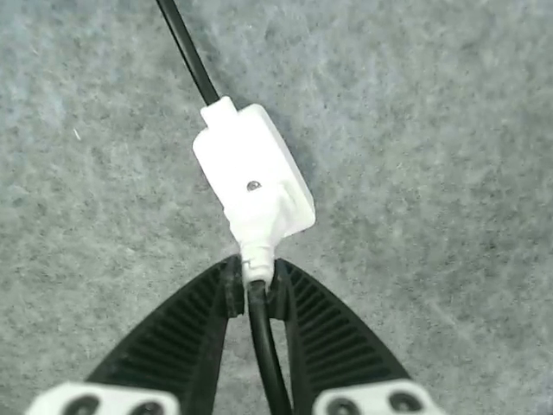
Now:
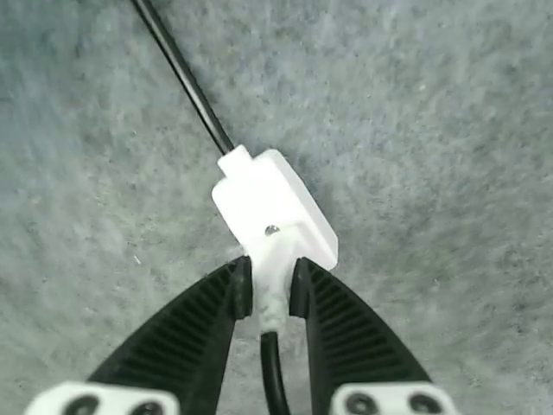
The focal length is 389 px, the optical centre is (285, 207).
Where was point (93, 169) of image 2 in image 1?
[34, 14]
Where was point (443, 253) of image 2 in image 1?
[416, 170]
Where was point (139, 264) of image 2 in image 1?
[79, 139]
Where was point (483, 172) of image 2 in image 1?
[470, 76]
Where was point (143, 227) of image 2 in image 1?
[84, 94]
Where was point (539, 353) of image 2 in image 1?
[506, 301]
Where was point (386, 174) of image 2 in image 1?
[364, 63]
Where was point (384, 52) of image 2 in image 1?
out of view
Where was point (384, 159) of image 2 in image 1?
[363, 44]
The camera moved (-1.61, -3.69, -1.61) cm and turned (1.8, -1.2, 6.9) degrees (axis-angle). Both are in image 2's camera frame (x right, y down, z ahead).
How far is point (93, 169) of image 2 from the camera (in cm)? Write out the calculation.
Same point in image 1: (34, 14)
Lens distortion: small
Without the rotation = (34, 14) rotated by (-1.8, 1.2, -6.9) degrees = (29, 61)
Shift in y = 61 - 169 = -108 px
Pixels from centre = 61 - 207 = -146 px
Depth = (focal length × move down - pixels from centre × move ahead) / shift = (389 × (-3.69) - (-146) × (-1.61)) / (-108) = (-1435.41 - 235.06) / (-108) = -1670.47 / (-108) = 15.5 cm
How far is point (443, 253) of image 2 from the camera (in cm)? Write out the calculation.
Same point in image 1: (416, 170)
Lens distortion: small
Without the rotation = (416, 170) rotated by (-1.8, 1.2, -6.9) degrees = (420, 166)
Shift in y = 166 - 253 = -87 px
Pixels from centre = 166 - 207 = -41 px
Depth = (focal length × move down - pixels from centre × move ahead) / shift = (389 × (-3.69) - (-41) × (-1.61)) / (-87) = (-1435.41 - 66.01) / (-87) = -1501.42 / (-87) = 17.3 cm
